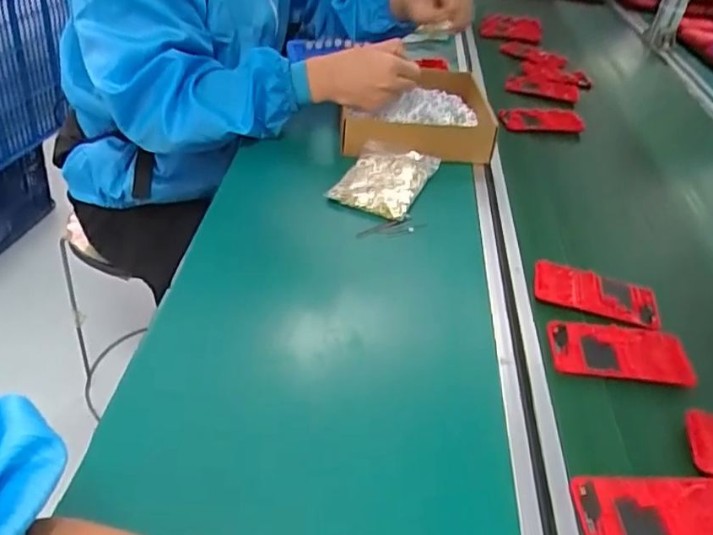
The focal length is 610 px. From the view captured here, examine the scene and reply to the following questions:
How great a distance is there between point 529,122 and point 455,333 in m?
0.337

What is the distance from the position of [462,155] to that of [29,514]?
68.9cm

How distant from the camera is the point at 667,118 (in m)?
1.206

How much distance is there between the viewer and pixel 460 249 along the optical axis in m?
0.774

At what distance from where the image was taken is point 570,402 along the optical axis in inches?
21.09

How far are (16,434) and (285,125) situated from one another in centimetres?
59.6

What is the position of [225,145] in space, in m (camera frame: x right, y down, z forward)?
(-0.182, -0.170, 0.857)

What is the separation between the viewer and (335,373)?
90.3cm

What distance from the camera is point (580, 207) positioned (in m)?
1.354

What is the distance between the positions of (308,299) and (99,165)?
37.1 centimetres

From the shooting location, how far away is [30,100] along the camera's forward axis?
143.8cm

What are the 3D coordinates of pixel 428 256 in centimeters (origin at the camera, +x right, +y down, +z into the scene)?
(9.1, -1.4, 77.1)

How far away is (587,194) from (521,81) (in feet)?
1.261

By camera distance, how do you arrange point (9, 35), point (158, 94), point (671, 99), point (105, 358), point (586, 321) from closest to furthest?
point (586, 321) → point (158, 94) → point (671, 99) → point (9, 35) → point (105, 358)

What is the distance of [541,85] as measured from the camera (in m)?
1.061

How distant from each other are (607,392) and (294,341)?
471 mm

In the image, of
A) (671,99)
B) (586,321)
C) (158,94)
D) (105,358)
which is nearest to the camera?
(586,321)

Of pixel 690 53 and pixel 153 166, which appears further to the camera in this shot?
pixel 690 53

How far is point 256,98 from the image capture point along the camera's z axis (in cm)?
77.0

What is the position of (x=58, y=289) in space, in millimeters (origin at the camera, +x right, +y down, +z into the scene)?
(-1009, 73, 2092)

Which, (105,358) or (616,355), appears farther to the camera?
(105,358)

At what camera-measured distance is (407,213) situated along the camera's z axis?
0.697 metres

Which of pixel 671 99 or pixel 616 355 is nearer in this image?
pixel 616 355
